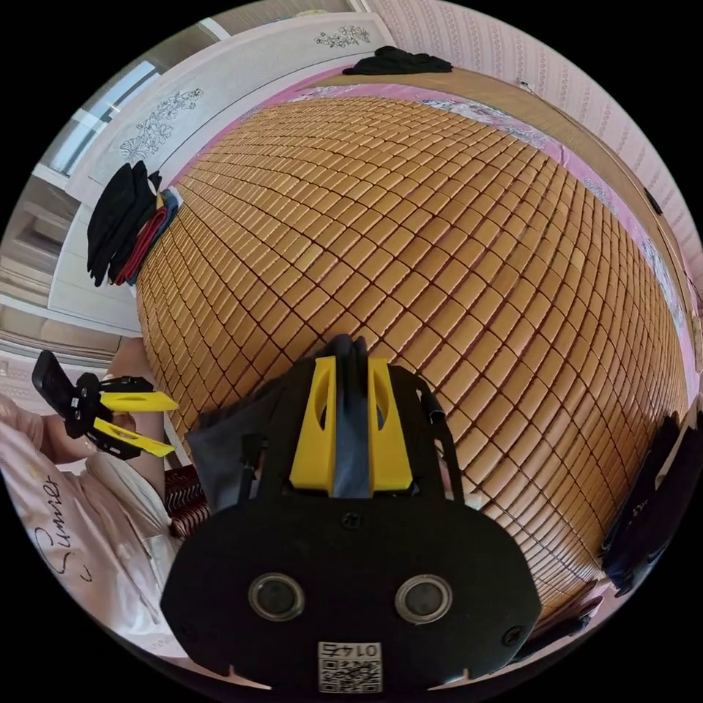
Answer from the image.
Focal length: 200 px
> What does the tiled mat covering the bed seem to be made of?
Bamboo or wood pieces
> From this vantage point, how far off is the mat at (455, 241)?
18.5 centimetres
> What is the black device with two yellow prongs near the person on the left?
It is a gripper with yellow fingers, much like the one in the foreground.
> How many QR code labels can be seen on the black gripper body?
One
